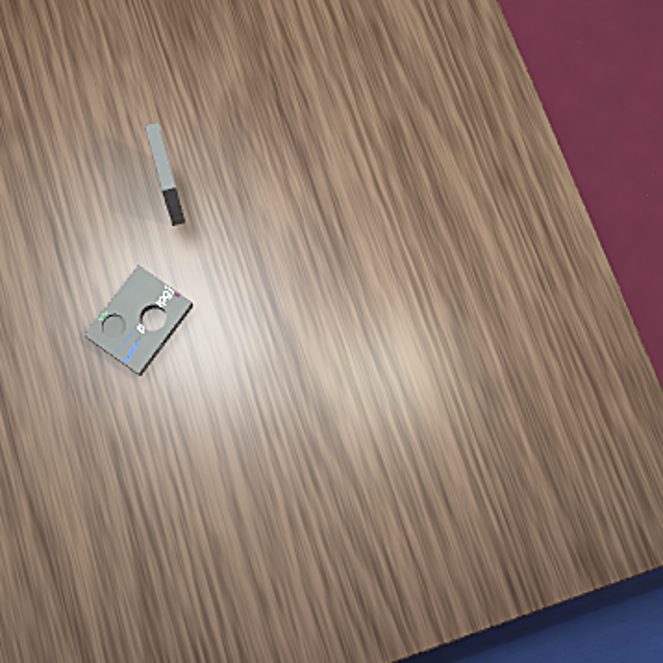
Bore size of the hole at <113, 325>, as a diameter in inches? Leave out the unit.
0.9
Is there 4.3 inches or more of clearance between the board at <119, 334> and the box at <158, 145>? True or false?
false
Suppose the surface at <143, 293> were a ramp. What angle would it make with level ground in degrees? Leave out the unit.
0
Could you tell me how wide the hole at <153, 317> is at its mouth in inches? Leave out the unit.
1.0
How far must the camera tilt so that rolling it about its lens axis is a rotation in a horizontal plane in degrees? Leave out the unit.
12
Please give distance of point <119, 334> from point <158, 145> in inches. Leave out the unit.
7.2
